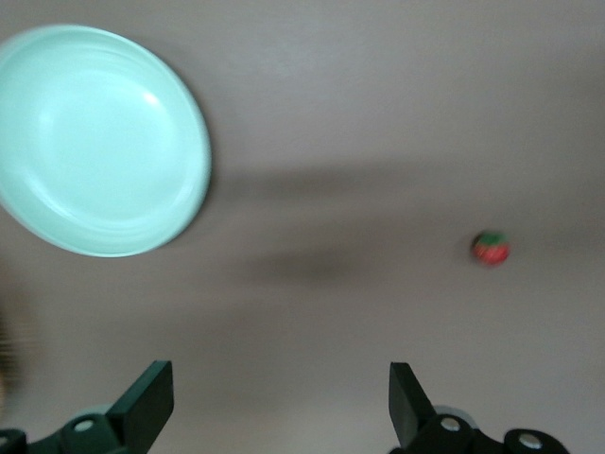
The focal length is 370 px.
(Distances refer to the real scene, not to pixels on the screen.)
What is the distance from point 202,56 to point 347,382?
374 mm

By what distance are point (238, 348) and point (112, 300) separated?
146mm

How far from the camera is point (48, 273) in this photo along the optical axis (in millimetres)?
382

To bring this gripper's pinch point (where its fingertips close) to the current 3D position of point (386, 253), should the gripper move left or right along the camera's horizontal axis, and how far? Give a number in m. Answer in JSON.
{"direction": "right", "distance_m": 0.094}

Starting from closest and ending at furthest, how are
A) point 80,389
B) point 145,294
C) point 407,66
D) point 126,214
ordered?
point 407,66
point 126,214
point 145,294
point 80,389

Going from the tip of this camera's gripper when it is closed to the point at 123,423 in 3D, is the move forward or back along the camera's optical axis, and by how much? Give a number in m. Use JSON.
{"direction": "back", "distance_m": 0.052}

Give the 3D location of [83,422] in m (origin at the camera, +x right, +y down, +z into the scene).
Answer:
(-0.063, 0.054, 0.103)

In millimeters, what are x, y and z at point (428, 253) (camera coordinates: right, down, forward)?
(128, 24, 379)

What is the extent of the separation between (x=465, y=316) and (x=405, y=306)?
0.069m

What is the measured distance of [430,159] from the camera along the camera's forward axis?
0.350m

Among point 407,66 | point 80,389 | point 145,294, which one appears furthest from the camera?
point 80,389

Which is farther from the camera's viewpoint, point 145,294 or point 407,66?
point 145,294

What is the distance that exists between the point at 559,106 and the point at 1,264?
573 mm

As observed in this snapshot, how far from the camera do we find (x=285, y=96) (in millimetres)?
332

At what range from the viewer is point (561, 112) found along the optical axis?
33.8cm

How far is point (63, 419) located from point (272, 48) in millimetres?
481

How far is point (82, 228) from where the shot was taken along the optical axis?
35.5 cm

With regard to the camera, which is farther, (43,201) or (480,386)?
(480,386)

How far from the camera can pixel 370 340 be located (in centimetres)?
40.9

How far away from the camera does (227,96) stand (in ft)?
1.088

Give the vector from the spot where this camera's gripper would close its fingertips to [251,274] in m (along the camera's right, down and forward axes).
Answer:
(-0.046, -0.017, 0.219)

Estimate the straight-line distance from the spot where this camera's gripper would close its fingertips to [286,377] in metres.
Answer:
0.280

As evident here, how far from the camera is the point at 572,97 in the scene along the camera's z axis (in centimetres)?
33.5

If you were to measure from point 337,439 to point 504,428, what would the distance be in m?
0.205

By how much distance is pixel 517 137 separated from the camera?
34.5 centimetres

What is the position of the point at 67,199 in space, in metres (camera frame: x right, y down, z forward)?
(-0.229, -0.031, 0.350)

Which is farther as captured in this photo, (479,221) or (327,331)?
(327,331)
